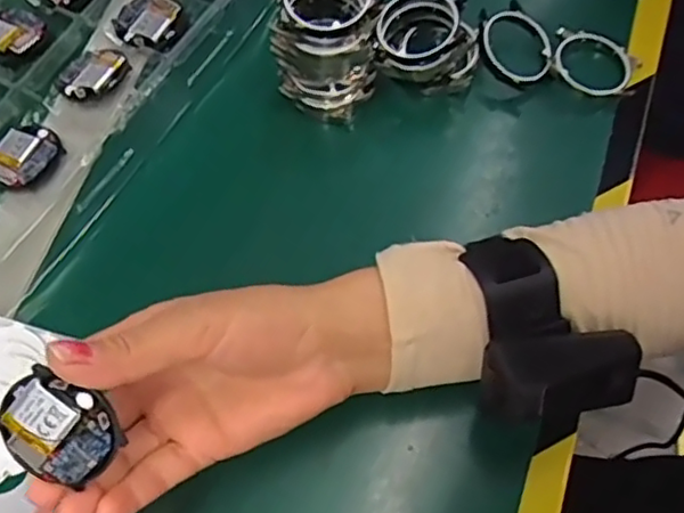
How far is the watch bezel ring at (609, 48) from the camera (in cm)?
40.6
